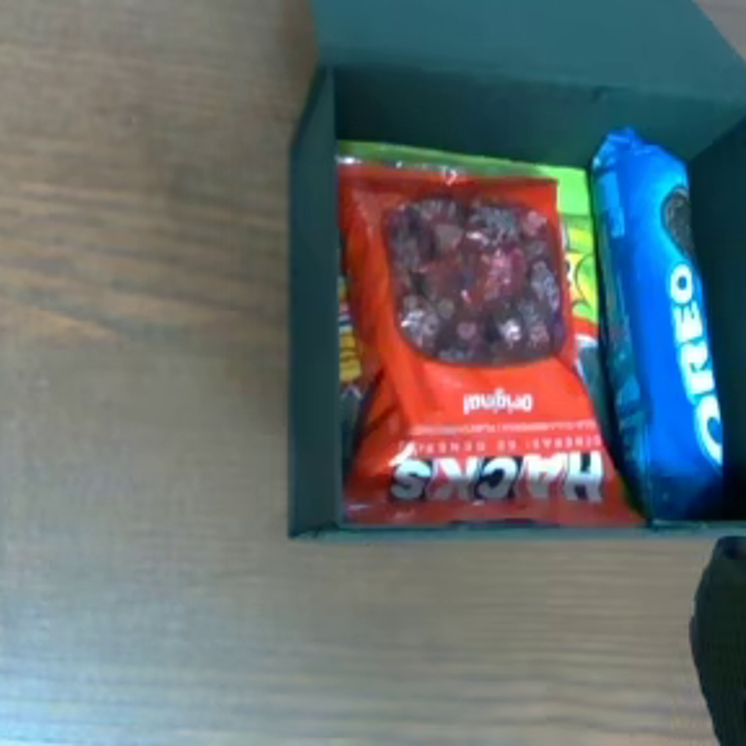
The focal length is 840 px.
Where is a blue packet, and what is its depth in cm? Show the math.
Location: (669, 423)
Opposite edges: (604, 329), (702, 321)
Apparent span = √((702 − 604)² + (329 − 321)²) = 98 px
Physical span ≈ 4.1 cm
Depth = focal length × physical span / apparent span = 840 × 4.1 / 98 = 35.1 cm
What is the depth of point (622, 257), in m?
0.377
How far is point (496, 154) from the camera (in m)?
0.403
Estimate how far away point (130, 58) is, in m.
0.408
